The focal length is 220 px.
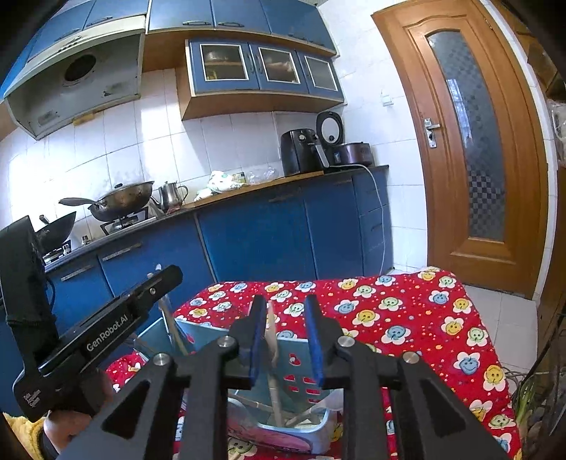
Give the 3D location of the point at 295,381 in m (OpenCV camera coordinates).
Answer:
(0.010, 0.123, 0.170)

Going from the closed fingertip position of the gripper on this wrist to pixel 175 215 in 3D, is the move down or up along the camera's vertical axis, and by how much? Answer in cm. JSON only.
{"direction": "up", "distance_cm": 13.5}

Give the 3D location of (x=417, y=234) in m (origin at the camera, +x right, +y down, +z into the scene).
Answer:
(0.911, -0.080, 1.277)

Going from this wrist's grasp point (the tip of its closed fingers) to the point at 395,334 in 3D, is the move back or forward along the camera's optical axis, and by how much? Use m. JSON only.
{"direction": "forward", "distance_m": 0.114}

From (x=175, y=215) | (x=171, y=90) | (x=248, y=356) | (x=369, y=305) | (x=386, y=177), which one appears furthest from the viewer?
(x=386, y=177)

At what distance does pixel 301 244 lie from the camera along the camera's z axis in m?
0.971

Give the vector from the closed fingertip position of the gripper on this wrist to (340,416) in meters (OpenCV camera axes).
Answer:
(0.057, 0.139, 0.038)

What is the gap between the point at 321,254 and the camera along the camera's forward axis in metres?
1.056

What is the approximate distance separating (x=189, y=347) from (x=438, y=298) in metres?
0.366

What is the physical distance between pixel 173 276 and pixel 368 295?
306 mm

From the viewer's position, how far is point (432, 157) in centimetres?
98.7

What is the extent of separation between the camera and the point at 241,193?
0.738 m

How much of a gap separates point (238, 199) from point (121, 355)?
0.757 m

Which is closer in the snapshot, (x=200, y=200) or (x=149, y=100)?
(x=200, y=200)

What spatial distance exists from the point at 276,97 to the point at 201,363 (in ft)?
4.463

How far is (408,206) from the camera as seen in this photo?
1.269 metres

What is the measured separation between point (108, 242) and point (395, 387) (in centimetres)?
75.8

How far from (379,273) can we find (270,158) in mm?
1089

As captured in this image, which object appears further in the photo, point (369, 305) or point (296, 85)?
point (296, 85)

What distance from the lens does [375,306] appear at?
1.036ft

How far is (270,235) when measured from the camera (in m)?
0.870

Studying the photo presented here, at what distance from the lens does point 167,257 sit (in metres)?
0.653

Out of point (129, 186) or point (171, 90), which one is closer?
point (129, 186)

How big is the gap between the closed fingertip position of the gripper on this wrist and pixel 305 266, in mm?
881

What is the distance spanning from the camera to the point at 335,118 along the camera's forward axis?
1.351 metres

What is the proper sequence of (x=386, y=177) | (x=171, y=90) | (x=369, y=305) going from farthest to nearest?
(x=386, y=177) → (x=171, y=90) → (x=369, y=305)

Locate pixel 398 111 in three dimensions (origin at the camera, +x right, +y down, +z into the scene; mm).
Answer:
(732, -853, 1043)
